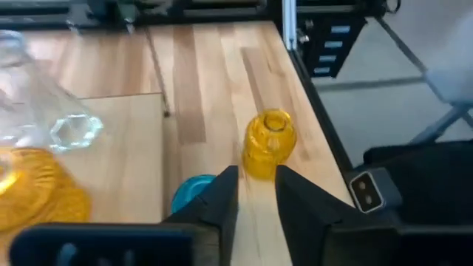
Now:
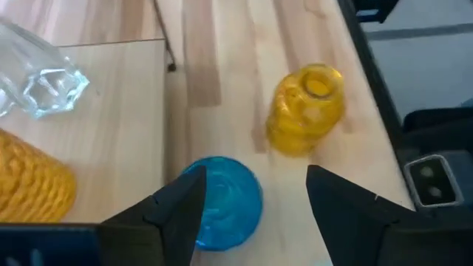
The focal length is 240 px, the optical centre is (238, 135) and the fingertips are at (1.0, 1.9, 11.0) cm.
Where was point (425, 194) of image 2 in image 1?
[363, 203]
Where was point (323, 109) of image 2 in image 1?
[279, 139]
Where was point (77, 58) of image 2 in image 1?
[92, 107]
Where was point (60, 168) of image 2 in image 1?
[79, 191]
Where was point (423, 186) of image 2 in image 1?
[361, 197]
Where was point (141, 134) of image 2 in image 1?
[144, 165]
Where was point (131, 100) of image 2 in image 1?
[136, 139]
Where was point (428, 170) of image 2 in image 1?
[363, 184]
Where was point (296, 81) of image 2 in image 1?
[260, 121]
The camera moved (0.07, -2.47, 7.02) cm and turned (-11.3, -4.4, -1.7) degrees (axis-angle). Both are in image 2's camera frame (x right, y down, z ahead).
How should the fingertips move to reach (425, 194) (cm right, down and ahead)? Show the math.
Match in image 1: (363, 203)
Lens distortion: small
Without the rotation = (363, 203) rotated by (11.3, 4.4, 1.7) degrees = (381, 160)
Parallax in x = 381 − 425 = -44 px
Pixels from centre = 381 − 238 = 143 px
Depth = (focal length × move right − pixels from centre × move ahead) / parallax = (240 × 0.07 − 143 × 7.02) / (-44) = (16.8 − 1003.86) / (-44) = -987.06 / (-44) = 22.4 cm
Right of the camera ≈ 17.7 cm
Down from the camera ≈ 5.6 cm
Offset = (right, down, depth) − fingertips = (17.7, 5.6, 22.4) − (1.0, 1.9, 11.0) = (16.7, 3.7, 11.4) cm
Between the fingers? no
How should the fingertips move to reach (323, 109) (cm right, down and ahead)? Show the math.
Match in image 1: (279, 139)
Lens distortion: small
Without the rotation = (279, 139) rotated by (11.3, 4.4, 1.7) degrees = (300, 92)
Parallax in x = 300 − 323 = -23 px
Pixels from centre = 300 − 238 = 62 px
Depth = (focal length × move right − pixels from centre × move ahead) / parallax = (240 × 0.07 − 62 × 7.02) / (-23) = (16.8 − 435.24) / (-23) = -418.44 / (-23) = 18.2 cm
Right of the camera = (x − centre x) × depth / focal length = (323 − 238) × 18.2 / 240 = 6.4 cm
Down from the camera = (y − centre y) × depth / focal length = (109 − 135) × 18.2 / 240 = -2.0 cm
Offset = (right, down, depth) − fingertips = (6.4, -2.0, 18.2) − (1.0, 1.9, 11.0) = (5.4, -3.9, 7.2) cm
Between the fingers? no
